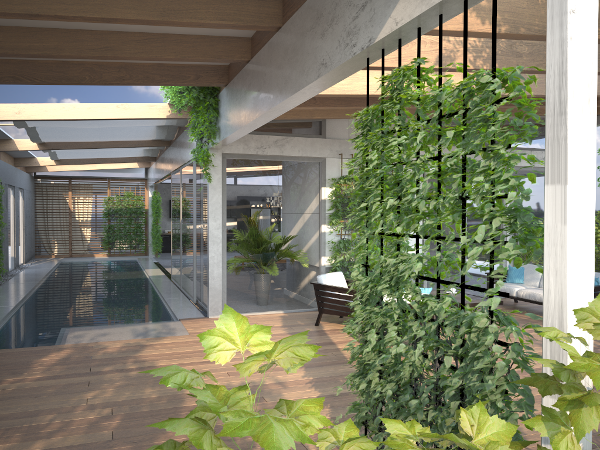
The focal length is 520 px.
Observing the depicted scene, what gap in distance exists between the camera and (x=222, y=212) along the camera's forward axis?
8383 millimetres

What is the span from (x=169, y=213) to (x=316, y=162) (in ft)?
49.5

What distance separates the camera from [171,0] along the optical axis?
449 centimetres

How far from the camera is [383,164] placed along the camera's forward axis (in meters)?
3.21

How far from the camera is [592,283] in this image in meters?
1.92

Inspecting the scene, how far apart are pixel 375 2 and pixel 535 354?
2.17m

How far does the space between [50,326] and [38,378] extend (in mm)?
3066

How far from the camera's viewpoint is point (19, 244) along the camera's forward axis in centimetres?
1609

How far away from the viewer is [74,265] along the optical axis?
17.5m

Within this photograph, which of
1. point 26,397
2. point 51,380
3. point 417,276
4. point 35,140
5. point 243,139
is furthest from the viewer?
point 35,140

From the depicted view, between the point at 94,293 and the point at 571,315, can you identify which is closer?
the point at 571,315

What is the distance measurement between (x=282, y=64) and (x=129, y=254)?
17.5 metres

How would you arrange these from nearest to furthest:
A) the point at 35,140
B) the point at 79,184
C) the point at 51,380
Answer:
the point at 51,380, the point at 35,140, the point at 79,184

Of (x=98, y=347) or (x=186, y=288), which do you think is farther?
(x=186, y=288)

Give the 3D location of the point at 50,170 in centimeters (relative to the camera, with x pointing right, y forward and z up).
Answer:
(-887, 1845, 194)

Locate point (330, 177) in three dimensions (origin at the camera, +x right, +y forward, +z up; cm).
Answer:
(54, 905, 83)

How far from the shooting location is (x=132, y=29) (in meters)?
5.38

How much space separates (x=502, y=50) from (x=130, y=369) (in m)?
5.39

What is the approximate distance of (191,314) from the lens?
8739mm

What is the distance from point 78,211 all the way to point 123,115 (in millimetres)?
12955

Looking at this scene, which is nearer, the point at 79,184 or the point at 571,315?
the point at 571,315

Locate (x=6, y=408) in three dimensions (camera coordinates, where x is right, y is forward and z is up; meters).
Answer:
(-2.51, 4.45, -1.57)

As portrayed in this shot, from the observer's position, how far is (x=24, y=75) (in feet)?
20.2
